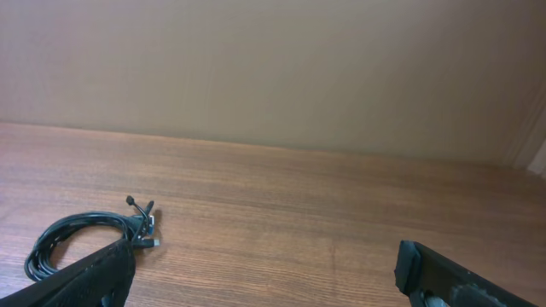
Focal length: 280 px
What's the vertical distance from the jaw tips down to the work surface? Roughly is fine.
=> About 189 millimeters.
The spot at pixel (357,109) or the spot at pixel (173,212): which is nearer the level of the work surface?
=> The spot at pixel (173,212).
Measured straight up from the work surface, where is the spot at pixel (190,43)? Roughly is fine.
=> About 208 millimeters.
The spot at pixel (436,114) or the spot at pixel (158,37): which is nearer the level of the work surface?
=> The spot at pixel (436,114).
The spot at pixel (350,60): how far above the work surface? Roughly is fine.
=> About 198 millimeters.
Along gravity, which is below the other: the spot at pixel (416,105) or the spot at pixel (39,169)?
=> The spot at pixel (39,169).
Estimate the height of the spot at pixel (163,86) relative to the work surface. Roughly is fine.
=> About 115 millimeters.
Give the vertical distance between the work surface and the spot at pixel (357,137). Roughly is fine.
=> About 34 millimeters.
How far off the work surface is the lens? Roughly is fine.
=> About 261 millimeters.
